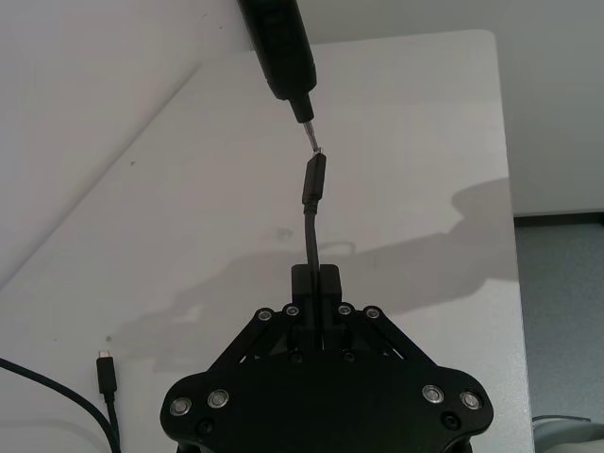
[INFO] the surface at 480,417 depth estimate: 10 cm
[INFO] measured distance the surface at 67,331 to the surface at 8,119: 24 cm
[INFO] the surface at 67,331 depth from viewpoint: 29 cm
